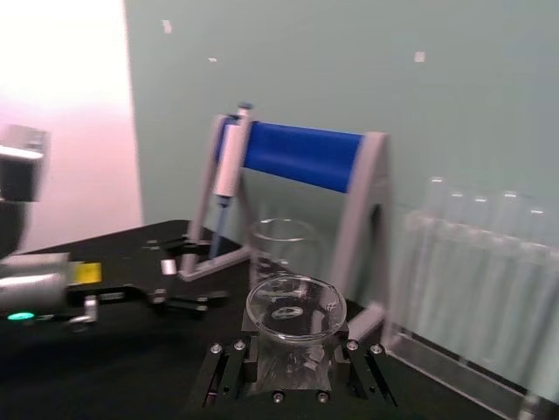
**If you measured from the camera, would the point at 24,50 or the point at 424,134 be closer? Answer in a sentence.**
The point at 424,134 is nearer.

**Which object, the point at 532,185 or the point at 263,245, has more distance to the camera? Answer in a sentence.**
That's the point at 263,245.

**In the actual world, the point at 119,210 is how far from the point at 382,73? Tell me briefly.**
~877mm

**Between the point at 532,185 and the point at 119,25, how far is it? Tell me briefly.**
Best guess: 984mm.

**Give me the direct distance from the point at 424,134 to the point at 24,50. Tell me briefly.**
About 897mm.

**Please compare the point at 382,73 and the point at 119,210 and say which is nearer to the camera. Answer in a sentence.**
The point at 382,73 is closer.

**How far back from the lens is the point at 119,25? Tell me briefly.**
Approximately 896mm.

